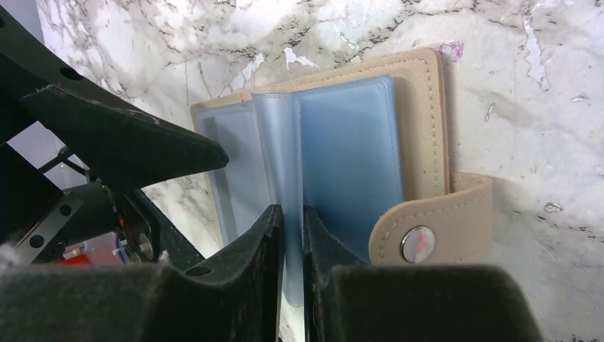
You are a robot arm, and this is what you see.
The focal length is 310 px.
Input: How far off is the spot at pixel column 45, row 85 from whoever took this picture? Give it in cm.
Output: Around 13.2 cm
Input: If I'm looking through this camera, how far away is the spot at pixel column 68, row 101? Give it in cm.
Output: Around 13.4 cm
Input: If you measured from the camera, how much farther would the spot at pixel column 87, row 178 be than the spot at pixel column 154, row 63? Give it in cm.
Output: Around 17.5 cm
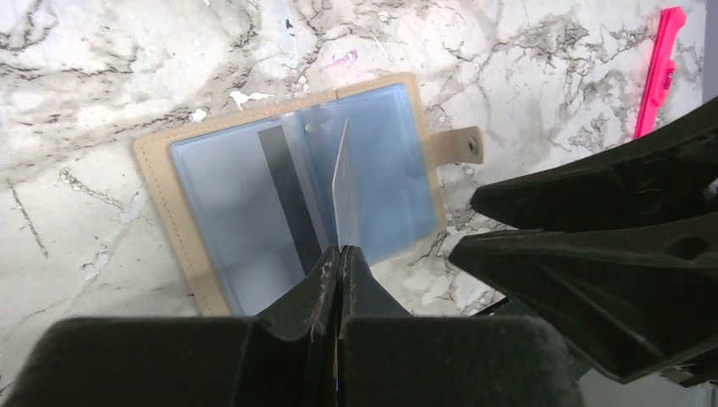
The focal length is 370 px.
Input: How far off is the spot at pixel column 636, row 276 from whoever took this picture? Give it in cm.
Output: Around 12.2 cm
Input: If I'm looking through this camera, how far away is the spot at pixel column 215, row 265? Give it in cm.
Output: Around 17.2 cm
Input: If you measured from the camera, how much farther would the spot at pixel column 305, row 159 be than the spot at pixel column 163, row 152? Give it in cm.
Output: Around 2.9 cm
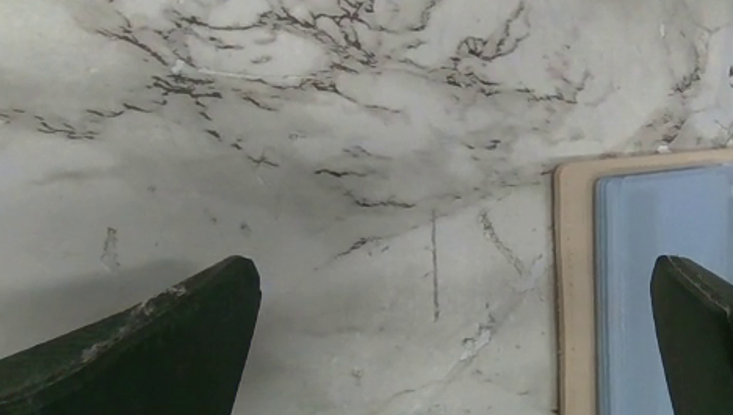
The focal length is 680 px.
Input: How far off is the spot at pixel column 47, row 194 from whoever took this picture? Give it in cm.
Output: Around 16.1 cm
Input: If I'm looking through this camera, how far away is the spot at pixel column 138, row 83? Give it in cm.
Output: Around 16.5 cm
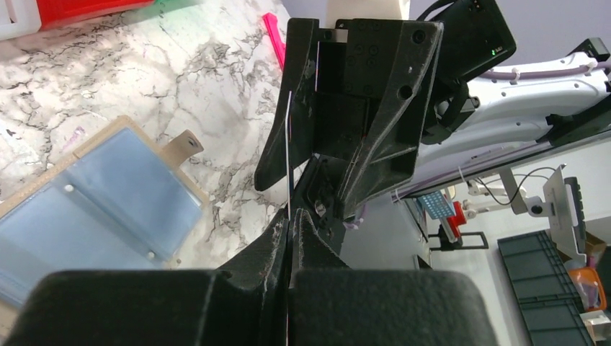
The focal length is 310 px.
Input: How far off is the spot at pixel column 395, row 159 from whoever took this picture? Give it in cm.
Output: Around 21.6 cm
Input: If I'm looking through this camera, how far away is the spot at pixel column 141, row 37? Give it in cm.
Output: Around 30.2 cm
